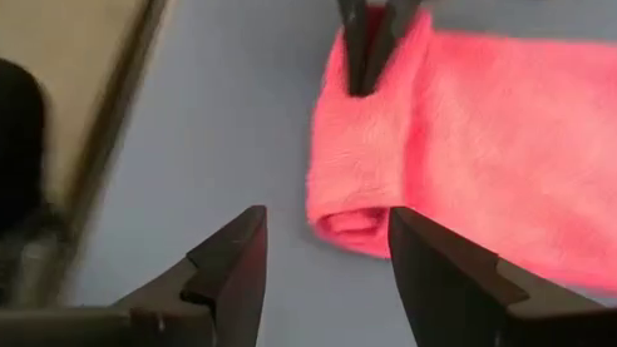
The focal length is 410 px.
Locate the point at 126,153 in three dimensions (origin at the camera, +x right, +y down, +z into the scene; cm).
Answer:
(-11.3, -1.2, 24.6)

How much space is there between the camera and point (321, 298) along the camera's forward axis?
8.31 inches

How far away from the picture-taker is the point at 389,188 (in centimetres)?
20.0

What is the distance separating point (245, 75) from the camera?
0.287 m

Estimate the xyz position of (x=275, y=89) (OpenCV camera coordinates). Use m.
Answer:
(-0.023, -0.059, 0.281)

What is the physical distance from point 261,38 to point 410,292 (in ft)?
0.845

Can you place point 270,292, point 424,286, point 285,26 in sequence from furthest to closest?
1. point 285,26
2. point 270,292
3. point 424,286

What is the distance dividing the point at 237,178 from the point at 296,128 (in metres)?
0.052

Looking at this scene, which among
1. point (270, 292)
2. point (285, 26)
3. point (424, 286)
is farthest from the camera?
point (285, 26)

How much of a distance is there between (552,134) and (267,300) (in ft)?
0.609

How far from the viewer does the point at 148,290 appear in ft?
0.205

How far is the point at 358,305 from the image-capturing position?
211mm

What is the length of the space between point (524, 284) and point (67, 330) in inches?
2.55

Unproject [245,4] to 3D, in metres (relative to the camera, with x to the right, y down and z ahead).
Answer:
(-0.052, -0.139, 0.326)

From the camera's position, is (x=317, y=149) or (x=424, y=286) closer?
(x=424, y=286)

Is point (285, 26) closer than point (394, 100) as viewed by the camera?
No

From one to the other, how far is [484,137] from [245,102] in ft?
0.497

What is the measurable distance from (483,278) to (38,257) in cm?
21.9

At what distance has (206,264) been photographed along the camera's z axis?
71 mm

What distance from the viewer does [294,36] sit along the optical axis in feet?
1.013

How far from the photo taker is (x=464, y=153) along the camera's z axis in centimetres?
23.6

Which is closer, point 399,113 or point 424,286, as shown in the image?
point 424,286

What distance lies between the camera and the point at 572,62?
25.6 centimetres
